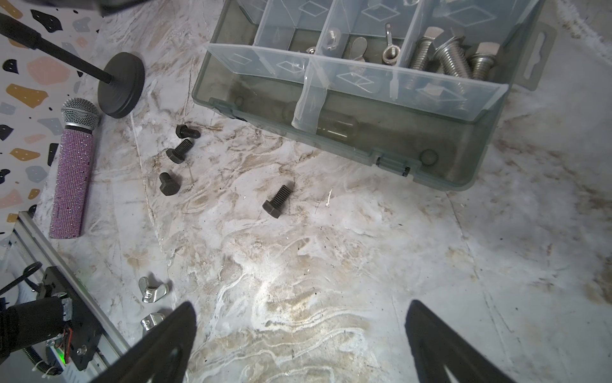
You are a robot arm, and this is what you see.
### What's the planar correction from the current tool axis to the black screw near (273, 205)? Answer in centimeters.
3.3 cm left, 3.3 cm down

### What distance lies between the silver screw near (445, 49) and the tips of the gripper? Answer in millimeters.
212 mm

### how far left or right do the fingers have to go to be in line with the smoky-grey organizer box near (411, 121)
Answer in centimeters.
10.6 cm right

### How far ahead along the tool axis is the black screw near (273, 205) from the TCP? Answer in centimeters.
14.4 cm

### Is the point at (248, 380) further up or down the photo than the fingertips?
down

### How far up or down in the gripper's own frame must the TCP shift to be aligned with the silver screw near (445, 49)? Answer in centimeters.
10.5 cm up

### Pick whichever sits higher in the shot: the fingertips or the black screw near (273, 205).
the black screw near (273, 205)

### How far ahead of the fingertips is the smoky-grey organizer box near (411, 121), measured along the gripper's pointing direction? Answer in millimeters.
154 mm

